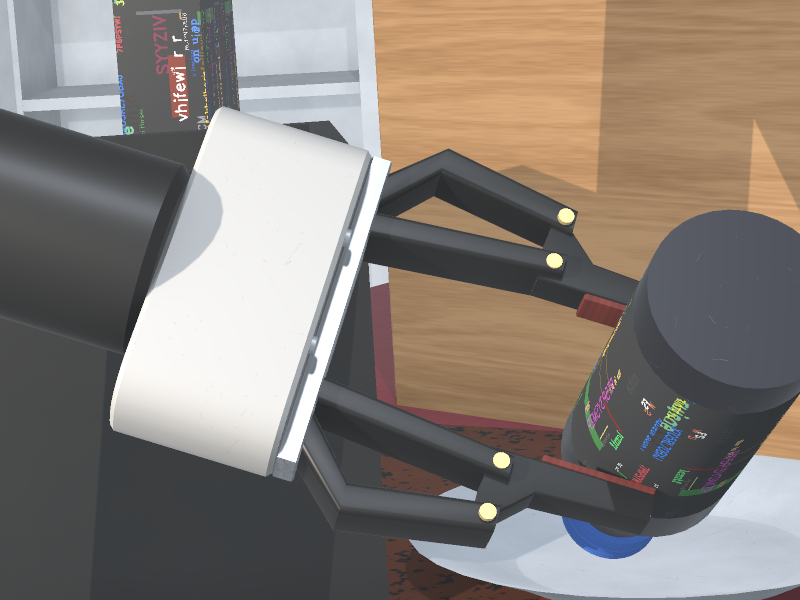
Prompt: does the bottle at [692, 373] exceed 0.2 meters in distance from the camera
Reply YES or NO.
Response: YES

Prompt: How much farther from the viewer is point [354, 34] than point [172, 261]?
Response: My estimate is 2.165 meters.

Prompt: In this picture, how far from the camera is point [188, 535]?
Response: It's roughly 0.982 meters from the lens.

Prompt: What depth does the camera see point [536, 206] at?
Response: Roughly 0.600 meters.

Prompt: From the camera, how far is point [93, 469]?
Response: Close to 0.972 meters.

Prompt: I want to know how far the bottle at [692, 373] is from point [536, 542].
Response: I get 0.604 meters.

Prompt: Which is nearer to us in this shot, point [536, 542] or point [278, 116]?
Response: I'd say point [536, 542].

